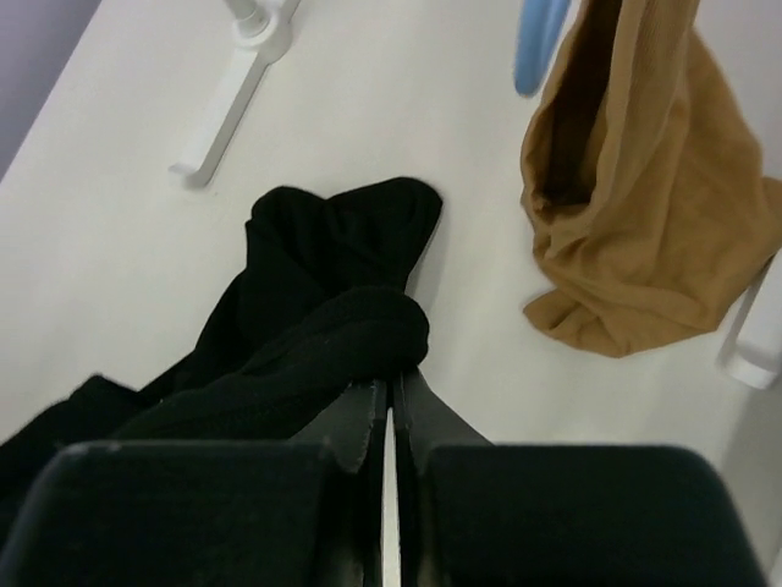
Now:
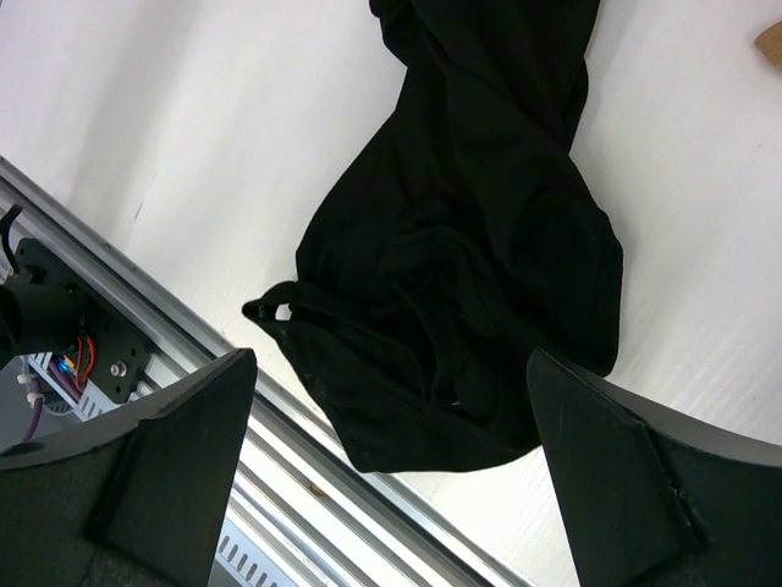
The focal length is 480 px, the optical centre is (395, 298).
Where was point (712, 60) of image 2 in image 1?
[501, 321]
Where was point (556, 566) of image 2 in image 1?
out of view
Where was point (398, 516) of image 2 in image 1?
out of view
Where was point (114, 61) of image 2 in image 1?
[45, 324]
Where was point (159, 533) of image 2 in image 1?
on the gripper
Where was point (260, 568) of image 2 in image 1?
out of view
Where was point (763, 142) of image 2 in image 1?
[544, 377]
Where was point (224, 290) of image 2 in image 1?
hidden
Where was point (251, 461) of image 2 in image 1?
out of view
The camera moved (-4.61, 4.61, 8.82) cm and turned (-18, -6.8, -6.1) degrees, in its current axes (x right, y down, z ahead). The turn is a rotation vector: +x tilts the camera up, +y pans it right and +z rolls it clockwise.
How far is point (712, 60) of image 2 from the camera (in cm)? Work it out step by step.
Match in image 1: (501, 321)
Lens distortion: small
Without the rotation = (501, 321) rotated by (18, 6.8, 6.1) degrees = (573, 181)
Parallax in x = 573 - 712 = -139 px
Pixels from centre = 573 - 395 = 178 px
Depth = (focal length * move right - pixels from centre * move ahead) / parallax = (480 * (-4.61) - 178 * 8.82) / (-139) = (-2212.8 - 1569.96) / (-139) = -3782.76 / (-139) = 27.2 cm
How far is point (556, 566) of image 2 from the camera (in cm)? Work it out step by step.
Match in image 1: out of view, so can't triangulate
Estimated depth: about 29.9 cm
